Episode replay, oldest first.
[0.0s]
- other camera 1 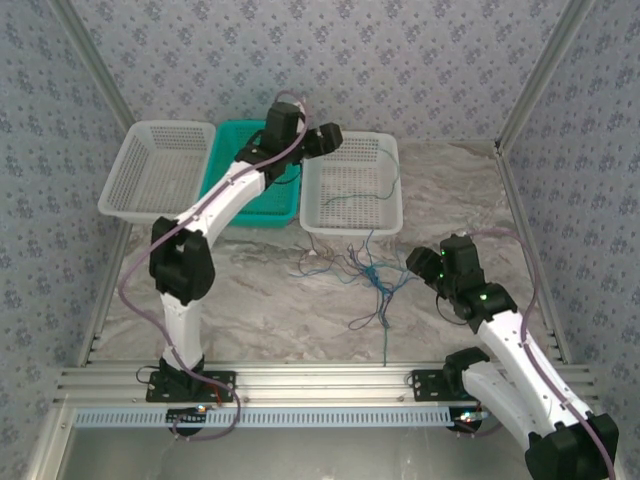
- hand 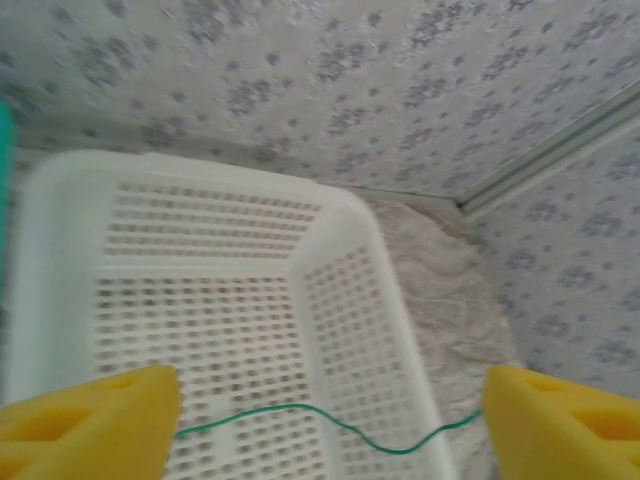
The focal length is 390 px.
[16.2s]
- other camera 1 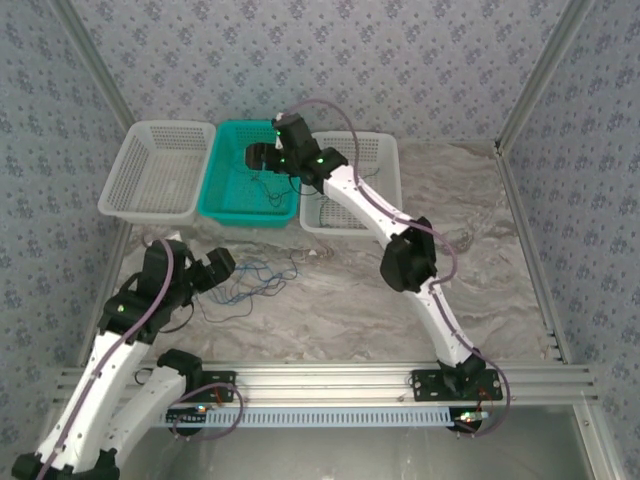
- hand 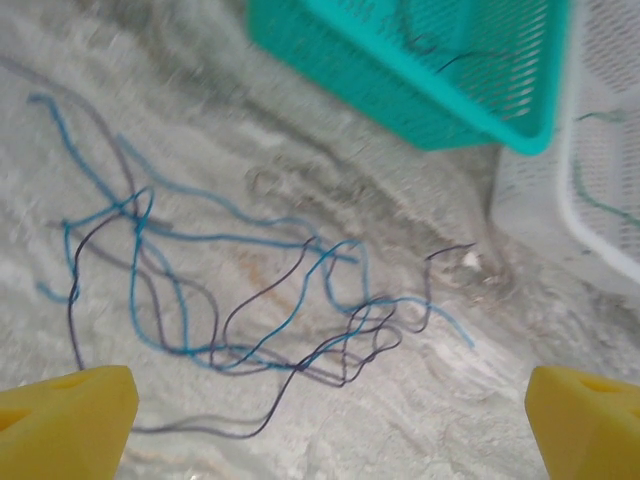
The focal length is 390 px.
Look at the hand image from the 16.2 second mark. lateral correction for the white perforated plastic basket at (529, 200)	17cm to the right
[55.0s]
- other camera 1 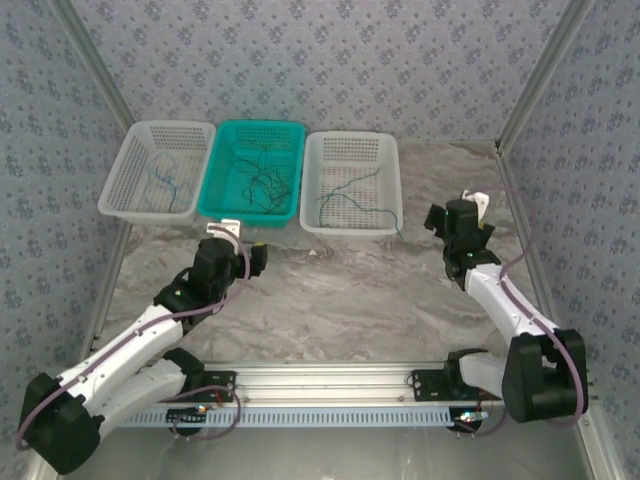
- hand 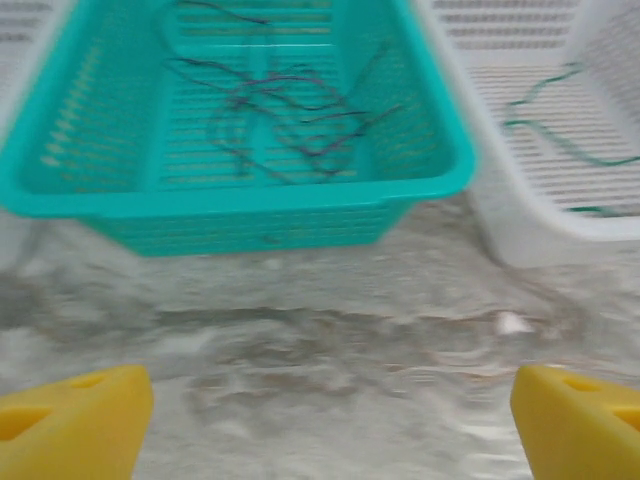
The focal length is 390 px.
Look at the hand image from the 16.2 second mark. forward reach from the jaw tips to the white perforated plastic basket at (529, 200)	24cm
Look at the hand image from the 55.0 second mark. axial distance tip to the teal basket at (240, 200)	12cm
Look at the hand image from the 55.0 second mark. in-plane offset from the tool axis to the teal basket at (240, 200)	4cm to the left, 1cm up
